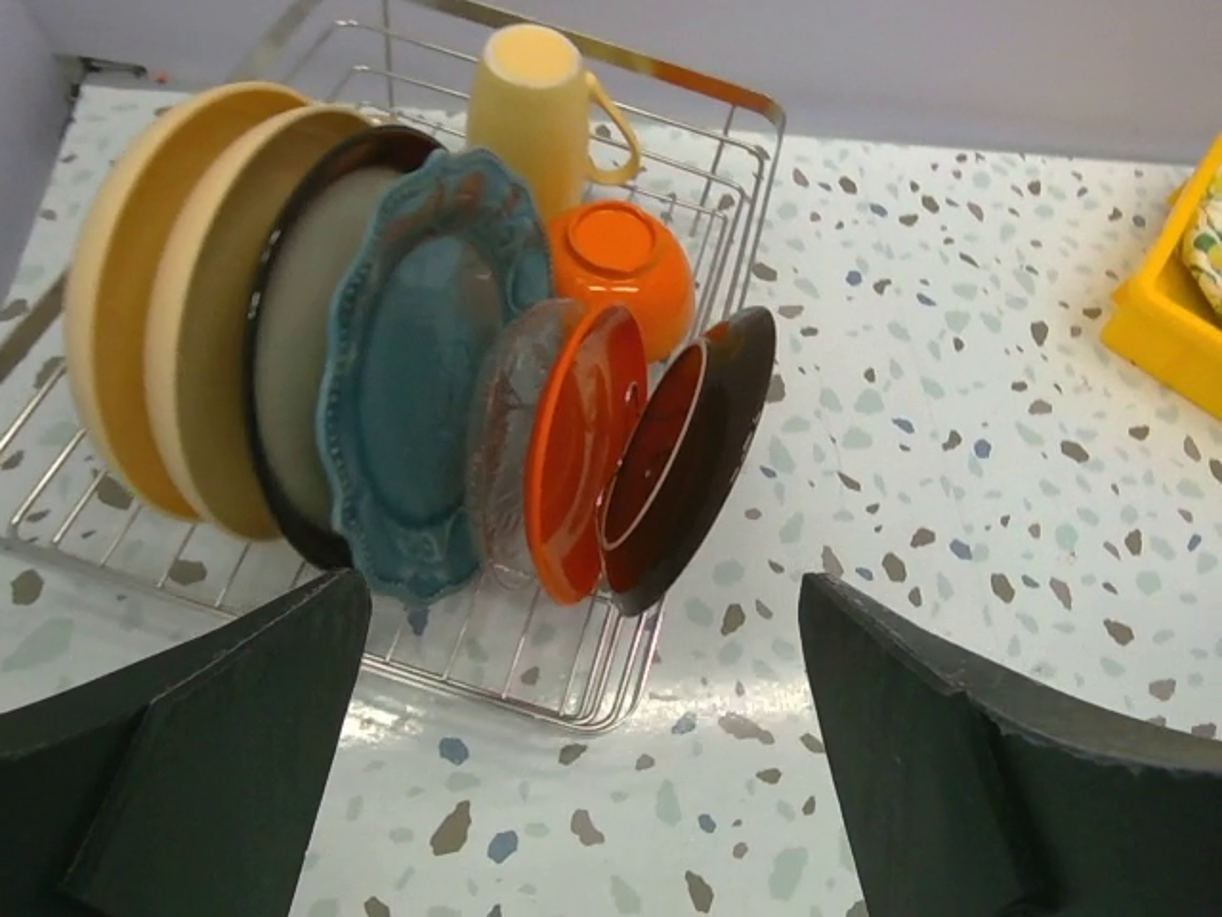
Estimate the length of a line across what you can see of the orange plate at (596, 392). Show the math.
Real size ≈ 13.5 cm
Edge pixels: (544, 589), (616, 306)
Size in pixels = sqrt((616 - 544)^2 + (589 - 306)^2) = 292 px
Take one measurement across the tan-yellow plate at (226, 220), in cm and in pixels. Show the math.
Real size ≈ 15.1 cm
Edge pixels: (194, 507), (281, 113)
Size in pixels = sqrt((281 - 194)^2 + (507 - 113)^2) = 403 px
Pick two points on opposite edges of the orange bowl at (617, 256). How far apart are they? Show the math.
Real size ≈ 10.0 cm
Edge pixels: (556, 219), (692, 318)
Size in pixels = sqrt((692 - 556)^2 + (318 - 219)^2) = 168 px
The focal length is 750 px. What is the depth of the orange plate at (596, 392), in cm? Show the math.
Depth = focal length * real size / size in pixels = 750 * 13.5 / 292 = 34.7 cm
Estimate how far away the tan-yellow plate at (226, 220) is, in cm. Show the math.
Depth = focal length * real size / size in pixels = 750 * 15.1 / 403 = 28.1 cm
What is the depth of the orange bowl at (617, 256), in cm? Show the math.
Depth = focal length * real size / size in pixels = 750 * 10.0 / 168 = 44.6 cm
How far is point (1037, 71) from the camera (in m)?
0.619
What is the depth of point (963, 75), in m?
0.617
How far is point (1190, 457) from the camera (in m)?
0.530
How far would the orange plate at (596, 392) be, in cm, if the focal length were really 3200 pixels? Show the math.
Depth = focal length * real size / size in pixels = 3200 * 13.5 / 292 = 147.9 cm
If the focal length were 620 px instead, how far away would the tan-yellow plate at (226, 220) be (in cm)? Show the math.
Depth = focal length * real size / size in pixels = 620 * 15.1 / 403 = 23.2 cm
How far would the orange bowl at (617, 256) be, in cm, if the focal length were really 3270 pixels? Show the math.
Depth = focal length * real size / size in pixels = 3270 * 10.0 / 168 = 194.6 cm
